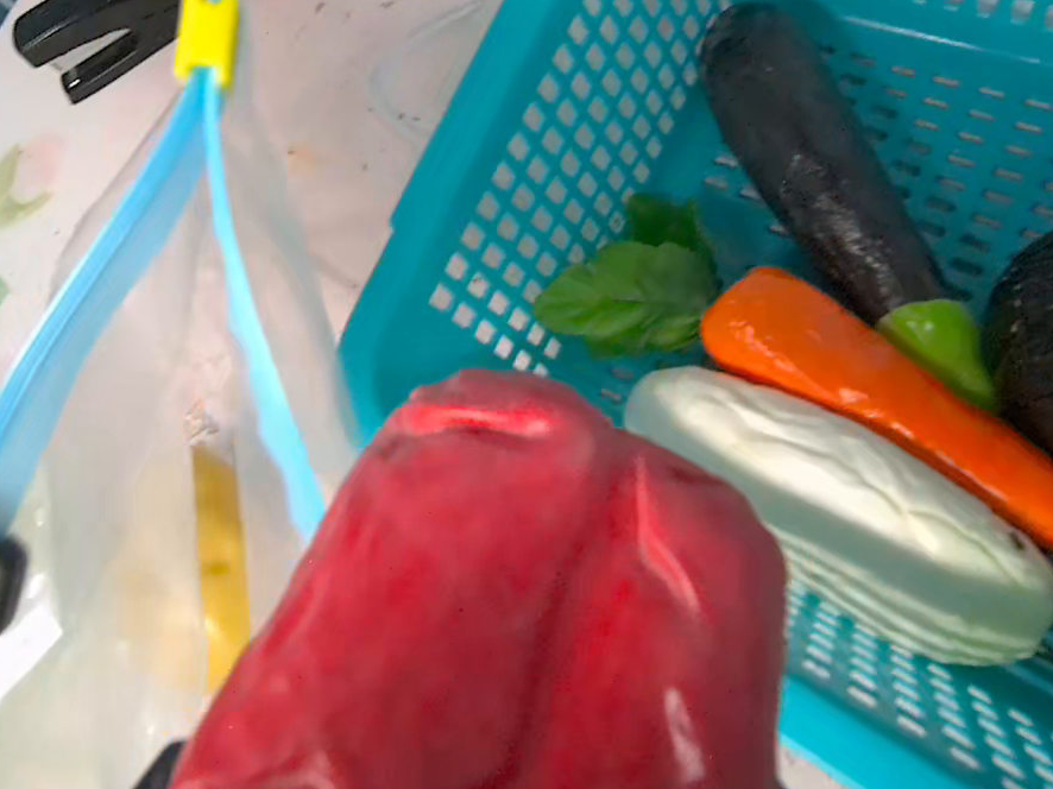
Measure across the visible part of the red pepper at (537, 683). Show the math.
Real size ≈ 5.3 cm
Edges: (226, 683), (780, 683)
Apparent size = 780 - 226 = 554 px
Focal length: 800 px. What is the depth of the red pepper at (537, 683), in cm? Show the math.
Distance = focal length · real size / apparent size = 800 · 5.3 / 554 = 7.7 cm
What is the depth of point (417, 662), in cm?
7.4
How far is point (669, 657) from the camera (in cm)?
7.5
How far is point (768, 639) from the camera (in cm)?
7.9
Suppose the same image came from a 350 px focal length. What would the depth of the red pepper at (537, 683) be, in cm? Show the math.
Distance = focal length · real size / apparent size = 350 · 5.3 / 554 = 3.3 cm
